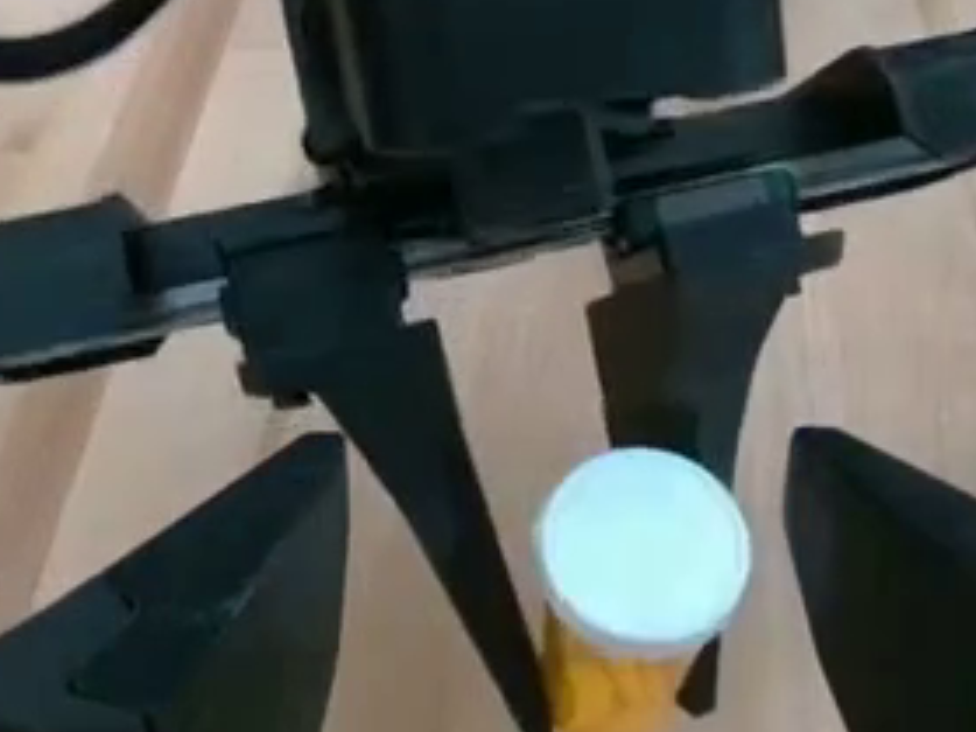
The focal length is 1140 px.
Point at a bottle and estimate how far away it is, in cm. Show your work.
Position in the image: (634, 597)
Endpoints: (547, 602), (736, 602)
Apparent size = 736 − 547 = 189 px
Real size ≈ 2.3 cm
Depth = focal length × real size ÷ apparent size = 1140 × 2.3 ÷ 189 = 13.9 cm
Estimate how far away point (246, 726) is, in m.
0.07
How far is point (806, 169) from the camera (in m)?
0.18
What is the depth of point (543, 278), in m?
0.31
